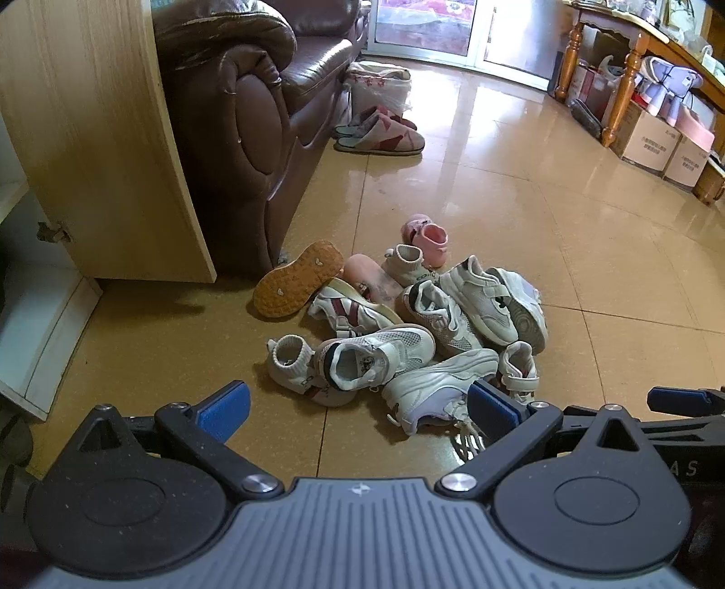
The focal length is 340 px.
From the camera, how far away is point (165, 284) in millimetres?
566

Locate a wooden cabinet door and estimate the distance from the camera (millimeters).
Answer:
(91,150), 284 millimeters

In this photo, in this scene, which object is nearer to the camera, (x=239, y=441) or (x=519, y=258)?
(x=239, y=441)

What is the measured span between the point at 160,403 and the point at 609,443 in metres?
0.533

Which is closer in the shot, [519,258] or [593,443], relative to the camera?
[593,443]

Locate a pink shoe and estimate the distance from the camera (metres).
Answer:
(431, 236), 0.619 metres

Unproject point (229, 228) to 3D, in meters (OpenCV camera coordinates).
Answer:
(-0.195, -0.111, 0.474)

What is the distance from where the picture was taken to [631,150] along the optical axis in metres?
1.138

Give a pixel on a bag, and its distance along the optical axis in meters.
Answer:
(379, 86), 0.873 meters

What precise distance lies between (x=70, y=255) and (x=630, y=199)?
1.651 metres

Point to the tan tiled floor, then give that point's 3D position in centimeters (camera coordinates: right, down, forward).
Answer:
[476,190], at (30.2, -28.9, 81.2)

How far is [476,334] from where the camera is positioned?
507 mm

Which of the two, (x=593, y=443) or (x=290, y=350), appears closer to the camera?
(x=593, y=443)

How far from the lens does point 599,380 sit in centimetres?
49.7

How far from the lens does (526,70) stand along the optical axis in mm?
1661

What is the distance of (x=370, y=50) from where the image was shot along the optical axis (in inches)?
69.27

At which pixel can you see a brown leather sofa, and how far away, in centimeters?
(254, 118), 37.9 centimeters

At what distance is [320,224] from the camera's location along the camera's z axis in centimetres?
68.8

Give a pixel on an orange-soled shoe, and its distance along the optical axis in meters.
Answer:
(297, 279), 0.526 meters

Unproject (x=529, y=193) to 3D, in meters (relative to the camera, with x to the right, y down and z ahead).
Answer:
(0.479, -0.309, 0.840)

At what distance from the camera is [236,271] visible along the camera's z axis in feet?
1.826

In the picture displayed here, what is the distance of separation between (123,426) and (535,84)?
100.62 inches

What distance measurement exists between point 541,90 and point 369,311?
2283 mm
